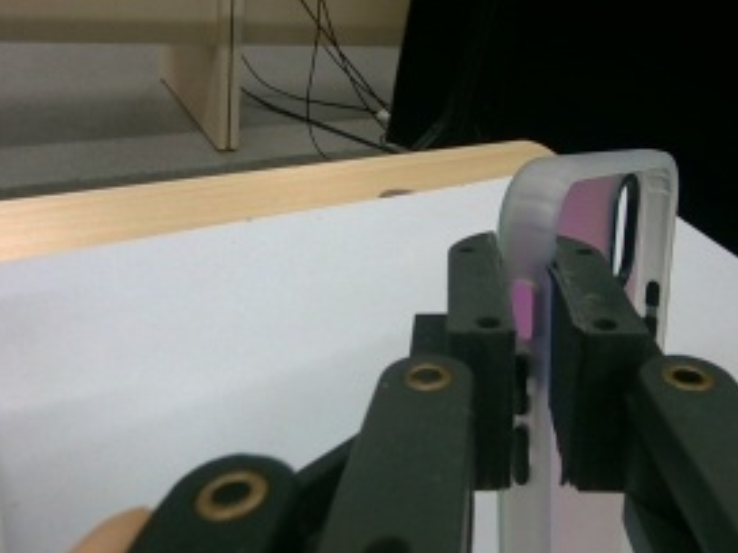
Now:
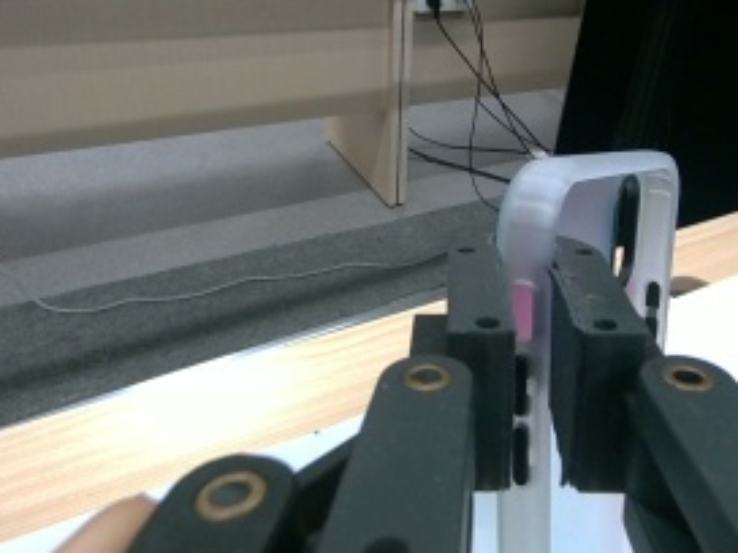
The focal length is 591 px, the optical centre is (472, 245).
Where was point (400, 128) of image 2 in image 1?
[231, 67]
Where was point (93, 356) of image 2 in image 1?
out of view
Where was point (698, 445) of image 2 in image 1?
on the gripper
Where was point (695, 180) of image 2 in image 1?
hidden
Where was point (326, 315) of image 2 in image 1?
hidden
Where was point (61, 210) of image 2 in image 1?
out of view
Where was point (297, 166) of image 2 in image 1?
[119, 101]
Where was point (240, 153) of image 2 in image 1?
[52, 80]
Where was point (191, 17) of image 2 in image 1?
out of view
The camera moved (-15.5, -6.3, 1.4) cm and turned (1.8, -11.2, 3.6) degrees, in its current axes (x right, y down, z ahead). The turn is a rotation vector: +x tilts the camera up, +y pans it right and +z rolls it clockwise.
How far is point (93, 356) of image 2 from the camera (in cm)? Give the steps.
Match in image 1: out of view, so can't triangulate
Depth by eye ≈ 126.7 cm
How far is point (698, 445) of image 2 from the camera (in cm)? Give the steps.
Match in image 1: it moves with the camera, so can't triangulate
Depth by eye ≈ 6.0 cm
